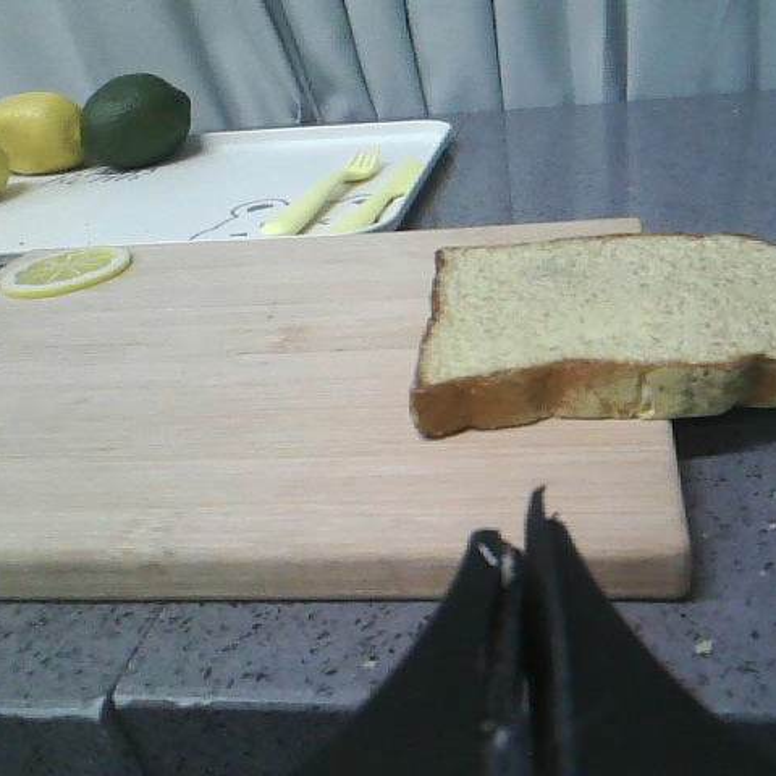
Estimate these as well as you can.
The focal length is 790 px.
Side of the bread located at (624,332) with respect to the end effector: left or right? right
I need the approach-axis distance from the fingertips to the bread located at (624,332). approx. 151 mm
